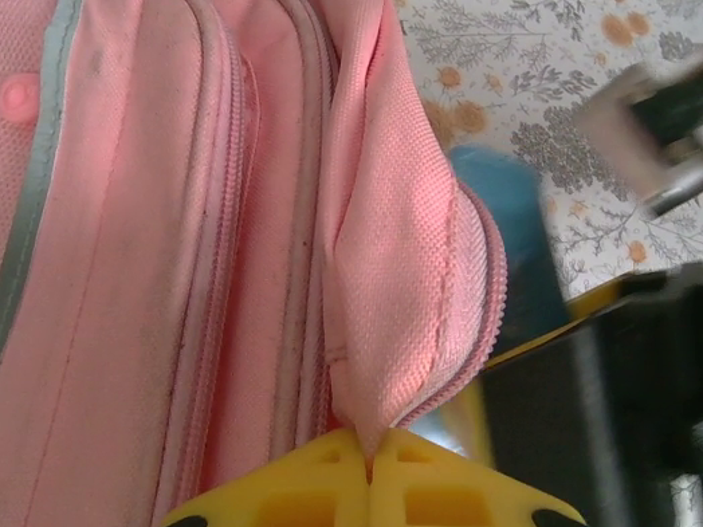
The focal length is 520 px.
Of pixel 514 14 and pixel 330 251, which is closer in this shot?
pixel 330 251

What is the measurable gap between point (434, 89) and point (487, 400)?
0.331 m

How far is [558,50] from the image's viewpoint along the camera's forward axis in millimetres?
495

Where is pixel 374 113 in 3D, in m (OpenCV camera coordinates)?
(0.004, -0.028, 0.096)

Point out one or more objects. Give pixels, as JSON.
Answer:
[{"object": "case", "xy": [506, 216]}]

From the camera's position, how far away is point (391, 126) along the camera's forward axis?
0.308 ft

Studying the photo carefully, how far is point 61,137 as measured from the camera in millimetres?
133

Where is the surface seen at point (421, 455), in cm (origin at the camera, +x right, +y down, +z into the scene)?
(1.1, 2.9, 7.9)

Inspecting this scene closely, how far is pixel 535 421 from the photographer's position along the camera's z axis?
0.460ft

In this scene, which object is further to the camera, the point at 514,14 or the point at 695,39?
the point at 695,39

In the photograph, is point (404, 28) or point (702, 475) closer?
point (702, 475)

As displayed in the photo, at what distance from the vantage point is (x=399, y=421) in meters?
0.083

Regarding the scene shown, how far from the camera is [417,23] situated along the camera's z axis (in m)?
0.442

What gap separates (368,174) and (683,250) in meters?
0.481

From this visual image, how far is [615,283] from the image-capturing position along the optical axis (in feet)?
0.641

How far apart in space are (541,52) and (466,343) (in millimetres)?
479

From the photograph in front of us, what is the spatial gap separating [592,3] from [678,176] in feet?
1.638

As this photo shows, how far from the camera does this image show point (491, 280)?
0.301 ft
